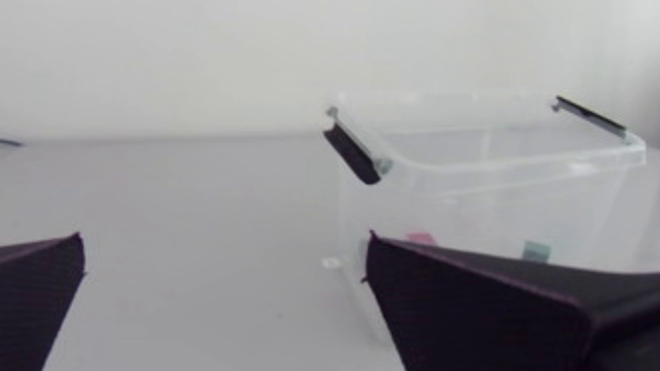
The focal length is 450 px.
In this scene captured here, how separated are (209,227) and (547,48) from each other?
0.82 m

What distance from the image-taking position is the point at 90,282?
0.40m

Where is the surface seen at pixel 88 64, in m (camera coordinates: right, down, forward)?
(-0.399, -0.200, 0.654)

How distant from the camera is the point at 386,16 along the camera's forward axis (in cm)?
76.7

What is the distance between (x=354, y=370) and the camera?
0.35 metres

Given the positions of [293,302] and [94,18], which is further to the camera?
[94,18]

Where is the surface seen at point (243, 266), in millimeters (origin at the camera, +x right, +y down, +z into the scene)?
(-88, 86, 460)

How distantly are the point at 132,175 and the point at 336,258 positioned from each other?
34.0 cm

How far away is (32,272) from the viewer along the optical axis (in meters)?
0.08

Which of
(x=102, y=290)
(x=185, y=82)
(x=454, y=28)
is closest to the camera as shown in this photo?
(x=102, y=290)

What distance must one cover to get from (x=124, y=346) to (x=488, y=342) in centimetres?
34.4

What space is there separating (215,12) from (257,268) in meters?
0.44

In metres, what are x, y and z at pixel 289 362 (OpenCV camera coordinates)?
(-0.028, 0.146, 0.352)

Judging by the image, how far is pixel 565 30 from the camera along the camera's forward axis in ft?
2.95

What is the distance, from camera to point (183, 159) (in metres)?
0.69

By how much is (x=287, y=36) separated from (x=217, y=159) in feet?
0.79

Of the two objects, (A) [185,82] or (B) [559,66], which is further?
(B) [559,66]

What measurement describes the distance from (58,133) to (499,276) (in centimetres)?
80.5

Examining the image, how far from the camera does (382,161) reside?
0.963 ft

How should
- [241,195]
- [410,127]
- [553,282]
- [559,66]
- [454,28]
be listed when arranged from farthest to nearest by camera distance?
1. [559,66]
2. [454,28]
3. [241,195]
4. [410,127]
5. [553,282]

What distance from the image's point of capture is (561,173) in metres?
0.31

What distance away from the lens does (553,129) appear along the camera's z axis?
1.539 ft

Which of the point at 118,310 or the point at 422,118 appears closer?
the point at 118,310
